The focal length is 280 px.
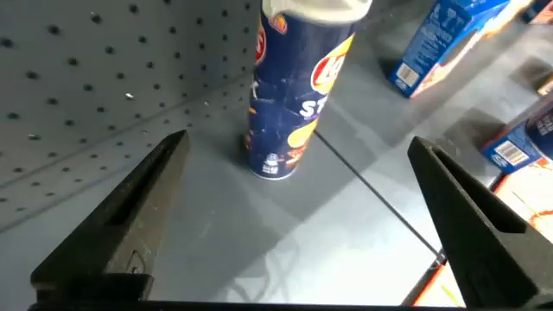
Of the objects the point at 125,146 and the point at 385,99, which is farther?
the point at 385,99

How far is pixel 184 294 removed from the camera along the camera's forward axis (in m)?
0.24

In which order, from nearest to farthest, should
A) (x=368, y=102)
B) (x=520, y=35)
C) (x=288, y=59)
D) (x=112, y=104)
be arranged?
(x=288, y=59), (x=112, y=104), (x=368, y=102), (x=520, y=35)

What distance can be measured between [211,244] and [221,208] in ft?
0.12

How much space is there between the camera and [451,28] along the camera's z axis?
12.31 inches

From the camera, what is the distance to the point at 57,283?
0.210 ft

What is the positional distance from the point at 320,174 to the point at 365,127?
9.6cm

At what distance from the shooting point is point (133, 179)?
94 millimetres

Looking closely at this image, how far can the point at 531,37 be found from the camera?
20.68 inches

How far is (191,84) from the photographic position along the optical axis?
0.28 m

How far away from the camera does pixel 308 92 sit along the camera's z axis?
20.2cm

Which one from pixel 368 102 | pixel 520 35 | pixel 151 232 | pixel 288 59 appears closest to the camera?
pixel 151 232

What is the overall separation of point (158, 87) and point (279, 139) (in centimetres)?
12.4

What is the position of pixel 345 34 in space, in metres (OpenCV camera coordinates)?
(0.043, -0.078, 0.173)

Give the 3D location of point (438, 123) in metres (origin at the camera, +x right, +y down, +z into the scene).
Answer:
(0.222, -0.053, 0.383)

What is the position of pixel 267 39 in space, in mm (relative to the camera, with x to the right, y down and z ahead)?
(-5, -79, 183)

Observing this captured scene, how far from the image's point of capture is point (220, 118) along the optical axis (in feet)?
1.07

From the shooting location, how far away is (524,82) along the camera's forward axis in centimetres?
45.8

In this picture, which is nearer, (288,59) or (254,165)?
(288,59)

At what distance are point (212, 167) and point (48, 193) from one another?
147mm

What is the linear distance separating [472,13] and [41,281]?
396mm

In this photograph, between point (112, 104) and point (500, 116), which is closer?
point (112, 104)

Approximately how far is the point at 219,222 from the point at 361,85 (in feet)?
0.88
